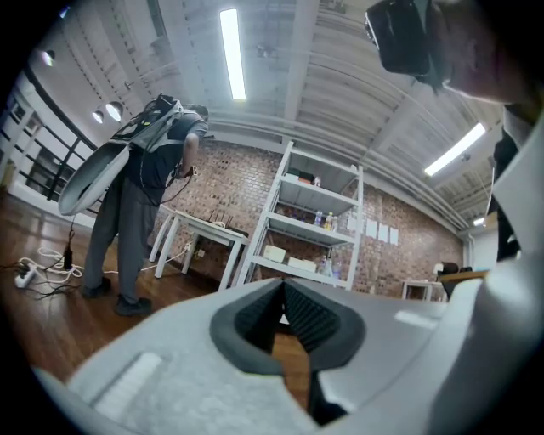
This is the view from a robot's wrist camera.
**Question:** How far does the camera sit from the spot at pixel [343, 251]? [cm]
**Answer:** 161 centimetres, roughly.

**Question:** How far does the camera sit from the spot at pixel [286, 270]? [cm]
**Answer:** 98 centimetres, roughly.

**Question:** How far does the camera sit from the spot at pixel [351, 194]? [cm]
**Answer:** 192 centimetres, roughly.

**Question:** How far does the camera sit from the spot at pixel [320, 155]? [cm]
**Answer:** 216 centimetres, roughly.

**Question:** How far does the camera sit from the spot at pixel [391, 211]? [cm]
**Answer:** 188 centimetres, roughly.

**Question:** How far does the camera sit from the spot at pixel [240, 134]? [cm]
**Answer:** 217 centimetres, roughly.

